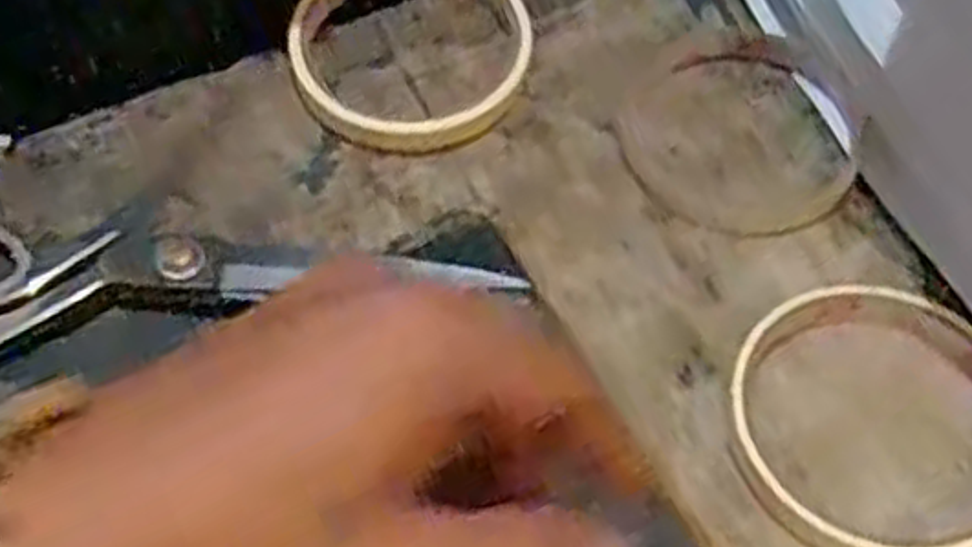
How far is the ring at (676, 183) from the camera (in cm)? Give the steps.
Endpoints: (615, 132), (863, 132)
Physical size ≈ 8.8 cm
Apparent size = 863 - 615 = 248 px
Focal length ≈ 1190 px
Distance from the camera = focal length · physical size / apparent size = 1190 · 8.8 / 248 = 42.2 cm
